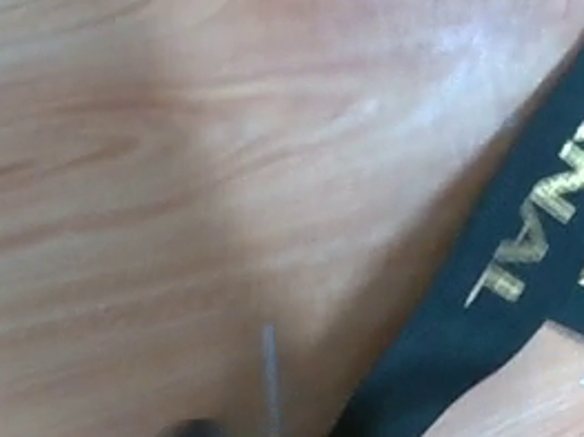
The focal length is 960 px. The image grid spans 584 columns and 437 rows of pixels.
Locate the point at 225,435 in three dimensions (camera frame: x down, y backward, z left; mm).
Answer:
(34, -148, 11)

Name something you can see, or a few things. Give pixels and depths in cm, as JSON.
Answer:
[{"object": "ribbon", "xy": [565, 198], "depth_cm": 14.1}]

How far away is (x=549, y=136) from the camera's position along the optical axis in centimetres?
13.7

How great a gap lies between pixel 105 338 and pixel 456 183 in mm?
55

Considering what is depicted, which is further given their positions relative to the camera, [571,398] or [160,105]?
[571,398]

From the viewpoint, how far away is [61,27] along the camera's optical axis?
12.0cm

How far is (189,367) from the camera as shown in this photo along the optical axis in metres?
0.142

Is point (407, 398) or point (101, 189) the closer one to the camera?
point (101, 189)

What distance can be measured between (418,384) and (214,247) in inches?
1.59

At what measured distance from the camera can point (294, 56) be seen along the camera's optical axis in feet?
0.416

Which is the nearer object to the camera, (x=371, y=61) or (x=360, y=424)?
(x=371, y=61)

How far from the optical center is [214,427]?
147mm

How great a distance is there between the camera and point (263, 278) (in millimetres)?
138

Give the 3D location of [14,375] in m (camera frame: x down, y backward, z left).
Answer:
(0.023, -0.137, 0.040)

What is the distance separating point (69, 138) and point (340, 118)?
0.117 feet

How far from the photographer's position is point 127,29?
0.399 feet

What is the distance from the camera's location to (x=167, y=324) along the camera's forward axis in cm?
13.9

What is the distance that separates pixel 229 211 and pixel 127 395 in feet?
0.108
